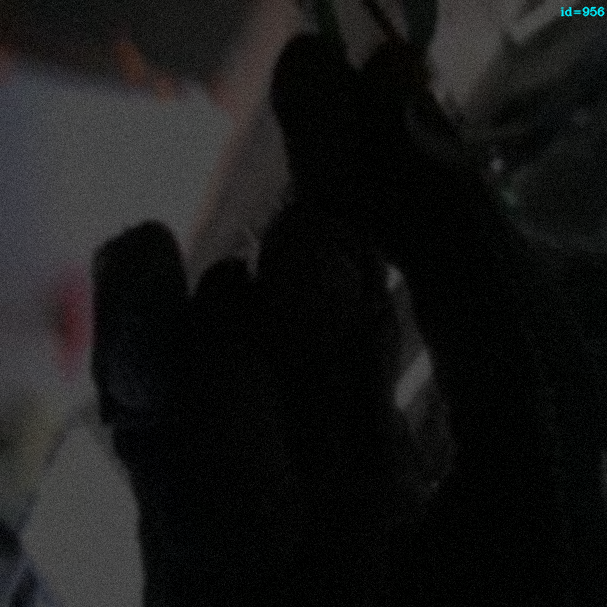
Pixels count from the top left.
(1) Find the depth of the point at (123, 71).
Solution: approx. 20.4 centimeters
